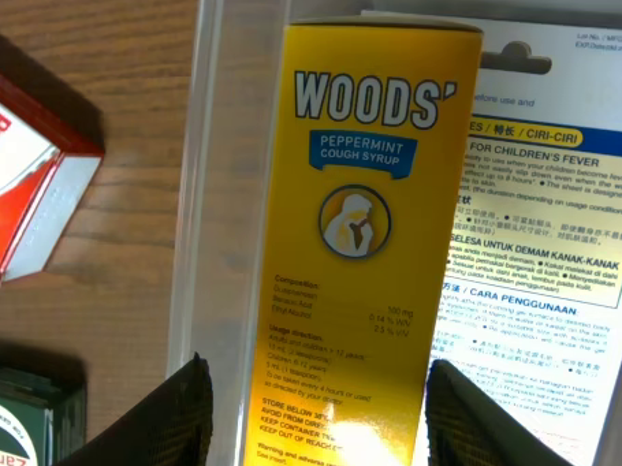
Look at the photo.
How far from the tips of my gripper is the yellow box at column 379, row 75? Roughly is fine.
3 in.
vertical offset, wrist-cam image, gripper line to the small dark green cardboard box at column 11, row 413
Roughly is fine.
Down: 3 in.
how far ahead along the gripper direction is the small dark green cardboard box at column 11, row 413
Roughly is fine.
3 in.
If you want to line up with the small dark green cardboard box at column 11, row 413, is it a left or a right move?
Left.
